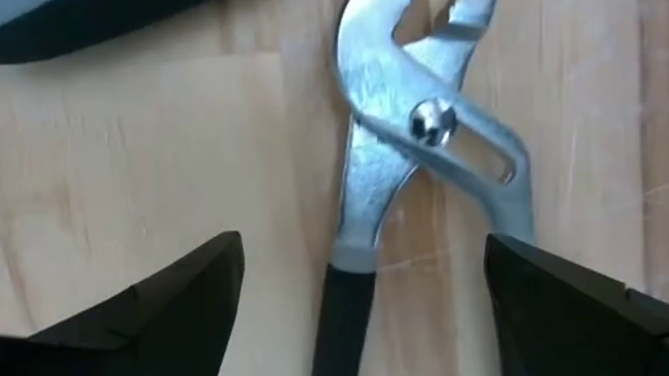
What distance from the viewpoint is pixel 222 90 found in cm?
11.4

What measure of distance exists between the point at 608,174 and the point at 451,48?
0.071m

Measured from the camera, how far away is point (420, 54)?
0.111 meters

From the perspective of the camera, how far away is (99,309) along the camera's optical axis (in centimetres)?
6.6

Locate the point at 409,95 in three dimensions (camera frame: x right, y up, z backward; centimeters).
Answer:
(1.9, 2.4, -11.1)

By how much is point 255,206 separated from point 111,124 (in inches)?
1.70

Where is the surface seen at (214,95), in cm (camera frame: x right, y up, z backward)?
(-3.2, 2.5, -11.3)

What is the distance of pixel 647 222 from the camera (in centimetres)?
14.2

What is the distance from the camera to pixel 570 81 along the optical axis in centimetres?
13.1

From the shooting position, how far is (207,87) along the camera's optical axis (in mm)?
113

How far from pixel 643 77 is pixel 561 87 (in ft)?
0.096

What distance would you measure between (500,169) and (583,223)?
0.122 feet

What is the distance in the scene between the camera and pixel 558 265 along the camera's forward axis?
8.4cm

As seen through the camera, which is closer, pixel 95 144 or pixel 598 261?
pixel 95 144

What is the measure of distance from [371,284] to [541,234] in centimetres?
5.9

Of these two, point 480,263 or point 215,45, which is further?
point 480,263

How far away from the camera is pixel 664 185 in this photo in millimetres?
141

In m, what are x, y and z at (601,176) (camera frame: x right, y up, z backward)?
(0.085, 0.004, -0.137)

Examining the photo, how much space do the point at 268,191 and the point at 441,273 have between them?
58 millimetres

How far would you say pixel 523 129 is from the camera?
130 millimetres
